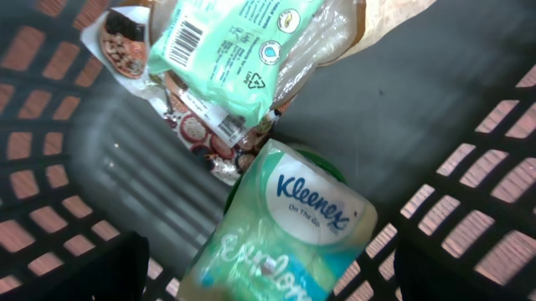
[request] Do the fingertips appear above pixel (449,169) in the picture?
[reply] No.
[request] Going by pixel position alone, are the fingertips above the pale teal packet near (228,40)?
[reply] No.
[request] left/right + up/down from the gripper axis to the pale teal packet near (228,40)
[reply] The gripper should go 2.3 centimeters left and 6.1 centimeters up.
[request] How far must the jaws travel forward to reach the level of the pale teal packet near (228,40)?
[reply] Estimated 9.7 centimeters.
